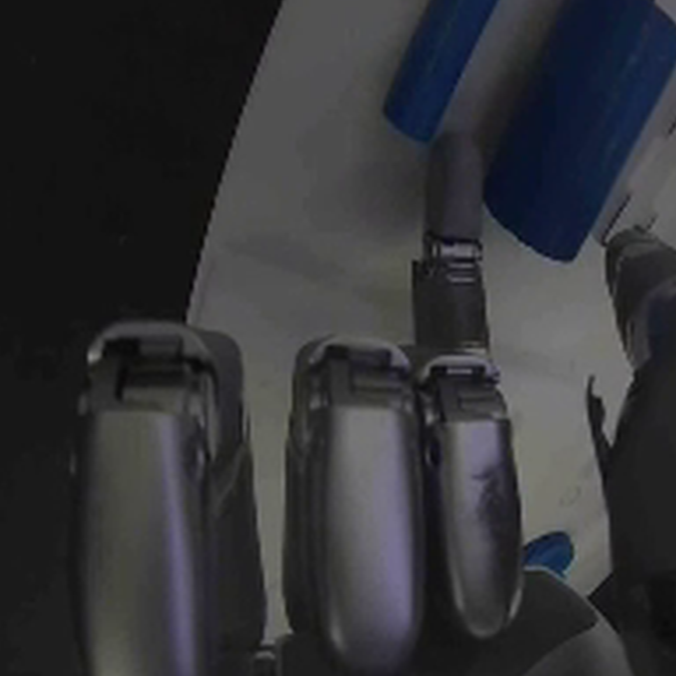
Work out which of the spot at 603,19 and the spot at 572,286 is closer to the camera.
spot at 603,19
If you measured straight from the spot at 167,269 to the spot at 572,286 with a ruler, what would you get? (Unit: centimeters) Digits only.
14.0
From where this photo was taken, how far away is the spot at 202,315? (Unit: centimeters) Digits only.
14.8
Which object has the greater depth, the spot at 272,12 or the spot at 167,269?
spot at 167,269
Tell me how far into the scene the spot at 364,153 sits, measured from the camera. (Unit: centimeters) Digits only.
12.6
What's the range from the camera to the spot at 522,139? (Unit: centimeters) Digits only.
10.8
